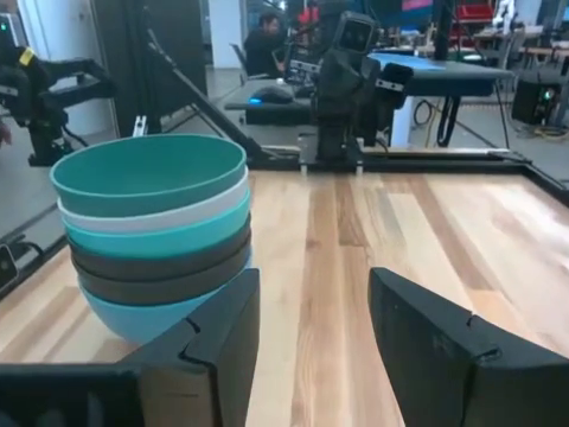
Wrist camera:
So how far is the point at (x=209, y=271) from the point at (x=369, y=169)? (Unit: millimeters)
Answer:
Approximately 562mm
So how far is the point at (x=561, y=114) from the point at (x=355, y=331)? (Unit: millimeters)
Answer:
Approximately 5270mm
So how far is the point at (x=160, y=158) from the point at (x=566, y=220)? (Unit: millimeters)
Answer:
Approximately 571mm
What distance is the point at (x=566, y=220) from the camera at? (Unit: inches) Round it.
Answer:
Approximately 22in
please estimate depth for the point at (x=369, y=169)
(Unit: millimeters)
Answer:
Approximately 768mm
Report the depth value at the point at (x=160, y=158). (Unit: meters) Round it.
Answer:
Approximately 0.37m
